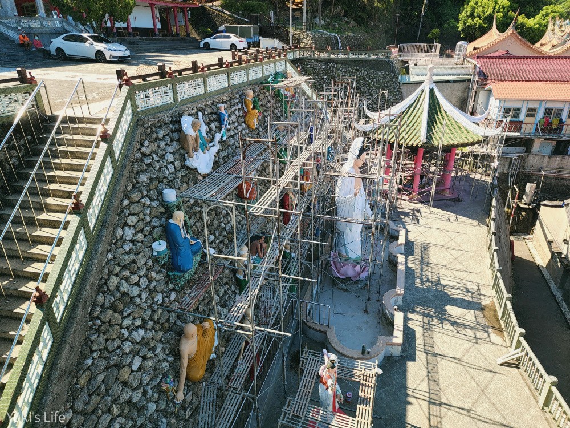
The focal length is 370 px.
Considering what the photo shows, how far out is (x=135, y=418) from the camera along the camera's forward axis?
673 centimetres

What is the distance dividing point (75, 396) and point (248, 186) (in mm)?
6622

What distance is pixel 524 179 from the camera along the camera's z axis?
23.6 m

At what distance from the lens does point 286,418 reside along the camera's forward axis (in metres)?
7.63

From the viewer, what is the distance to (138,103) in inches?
329

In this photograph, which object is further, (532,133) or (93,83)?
(532,133)

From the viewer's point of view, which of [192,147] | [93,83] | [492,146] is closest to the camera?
[192,147]

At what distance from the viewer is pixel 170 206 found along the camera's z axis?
27.2ft

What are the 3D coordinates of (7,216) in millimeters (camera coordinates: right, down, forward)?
(-5241, 48, 7078)

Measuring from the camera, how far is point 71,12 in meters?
21.5

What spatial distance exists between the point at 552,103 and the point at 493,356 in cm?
2163

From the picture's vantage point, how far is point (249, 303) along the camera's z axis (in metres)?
7.66

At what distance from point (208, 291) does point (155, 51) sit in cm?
2156

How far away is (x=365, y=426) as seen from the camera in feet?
24.7

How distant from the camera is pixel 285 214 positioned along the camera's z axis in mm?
13289

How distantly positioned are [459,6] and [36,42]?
51.2 metres

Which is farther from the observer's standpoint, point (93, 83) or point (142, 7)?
point (142, 7)

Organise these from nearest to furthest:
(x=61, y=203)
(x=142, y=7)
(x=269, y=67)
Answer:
(x=61, y=203) → (x=269, y=67) → (x=142, y=7)

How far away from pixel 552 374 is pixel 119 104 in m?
15.6

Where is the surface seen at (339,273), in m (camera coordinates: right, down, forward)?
(1.95, 2.11, 13.41)

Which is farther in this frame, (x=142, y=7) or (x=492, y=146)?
(x=142, y=7)

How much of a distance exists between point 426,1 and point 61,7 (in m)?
44.4

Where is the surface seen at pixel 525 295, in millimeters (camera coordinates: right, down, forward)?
(11052, 3754, 17188)
